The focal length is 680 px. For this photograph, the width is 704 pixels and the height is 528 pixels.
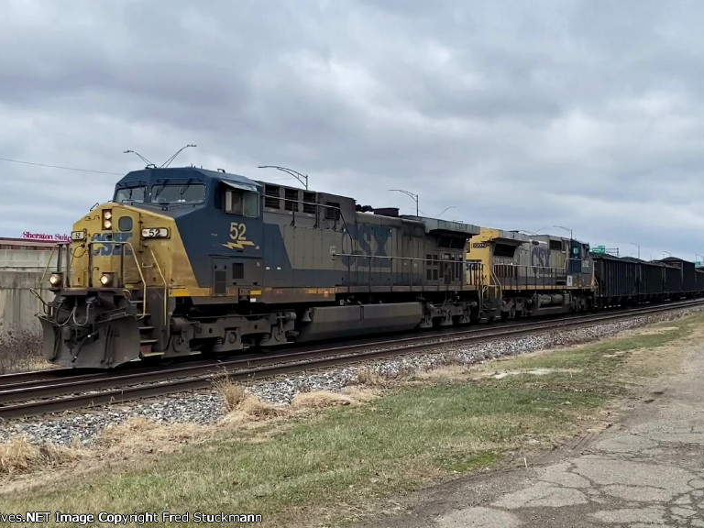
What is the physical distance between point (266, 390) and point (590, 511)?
7186mm

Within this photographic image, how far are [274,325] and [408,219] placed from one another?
7067 millimetres

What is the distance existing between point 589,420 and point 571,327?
1754 centimetres

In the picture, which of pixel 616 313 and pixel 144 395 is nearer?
pixel 144 395

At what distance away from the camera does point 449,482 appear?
5524mm

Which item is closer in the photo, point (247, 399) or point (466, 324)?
point (247, 399)

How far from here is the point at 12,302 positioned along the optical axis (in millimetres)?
20790

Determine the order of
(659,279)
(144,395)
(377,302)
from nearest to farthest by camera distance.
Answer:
(144,395), (377,302), (659,279)

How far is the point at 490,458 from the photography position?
20.4 feet

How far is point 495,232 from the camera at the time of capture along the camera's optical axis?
2705cm

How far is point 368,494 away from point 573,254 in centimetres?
3157

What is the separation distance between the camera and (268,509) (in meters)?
4.89

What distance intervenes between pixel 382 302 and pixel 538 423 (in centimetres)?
1308

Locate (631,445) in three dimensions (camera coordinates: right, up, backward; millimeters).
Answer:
(2761, -1800, -6627)

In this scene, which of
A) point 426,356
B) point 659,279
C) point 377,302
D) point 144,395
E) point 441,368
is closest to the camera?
point 144,395

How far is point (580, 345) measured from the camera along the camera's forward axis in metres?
19.2

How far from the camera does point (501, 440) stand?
6.91 metres

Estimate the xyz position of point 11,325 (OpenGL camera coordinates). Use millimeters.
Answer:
(-10067, -1832, -20552)

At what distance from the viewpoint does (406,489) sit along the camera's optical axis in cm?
534

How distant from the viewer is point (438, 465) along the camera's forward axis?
602cm

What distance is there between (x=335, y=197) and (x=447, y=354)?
17.4 ft

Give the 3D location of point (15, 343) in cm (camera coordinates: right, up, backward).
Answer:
(-889, -210, -1835)

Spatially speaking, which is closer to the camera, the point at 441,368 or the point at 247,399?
the point at 247,399
